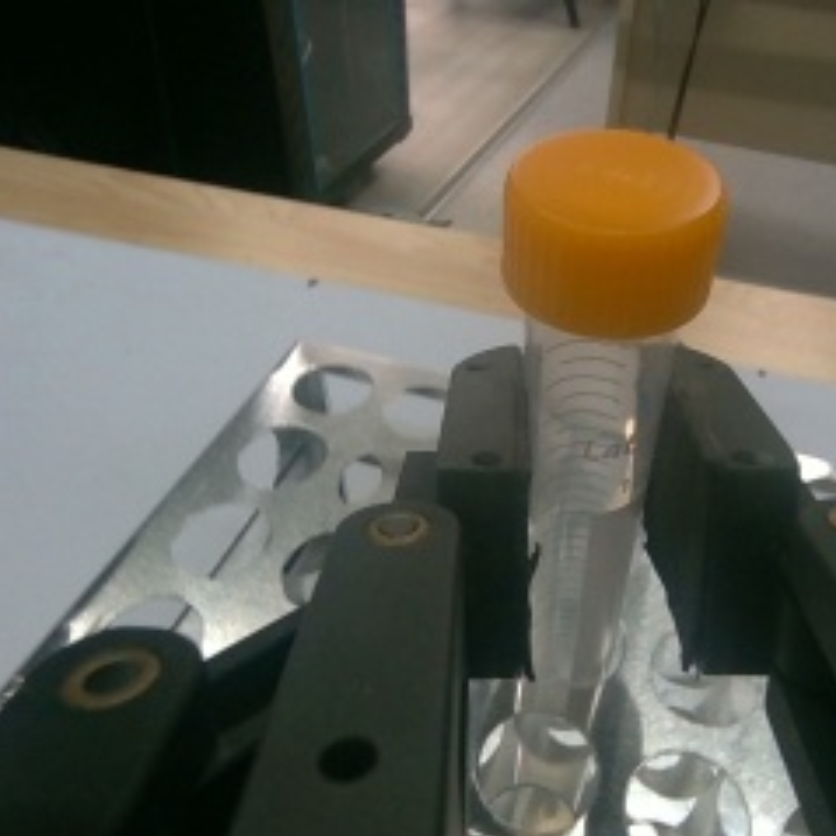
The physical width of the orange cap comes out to 0.018 m.
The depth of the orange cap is 0.060 m.
